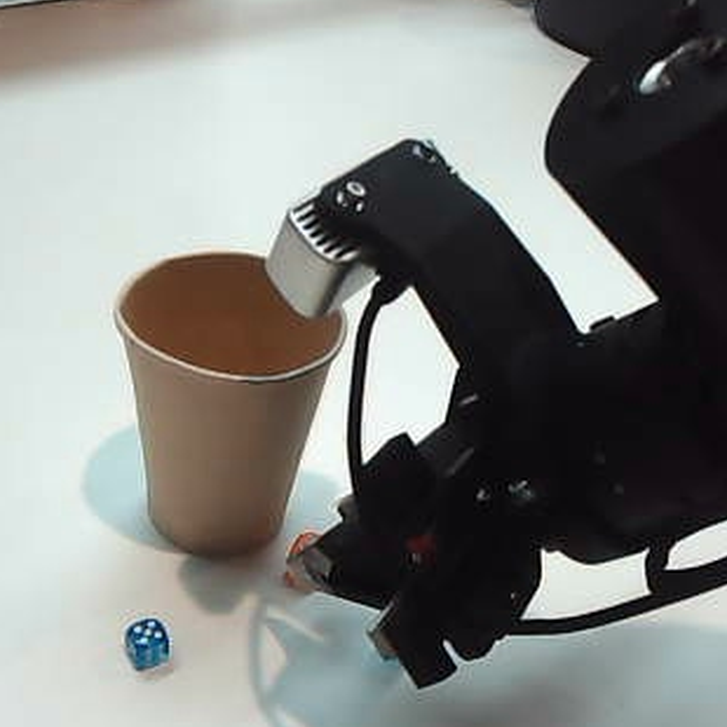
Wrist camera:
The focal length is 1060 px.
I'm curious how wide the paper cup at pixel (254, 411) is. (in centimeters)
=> Approx. 6.2 cm
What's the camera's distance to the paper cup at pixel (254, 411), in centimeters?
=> Approx. 33.7 cm
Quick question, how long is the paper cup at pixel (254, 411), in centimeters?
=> Approx. 10.7 cm
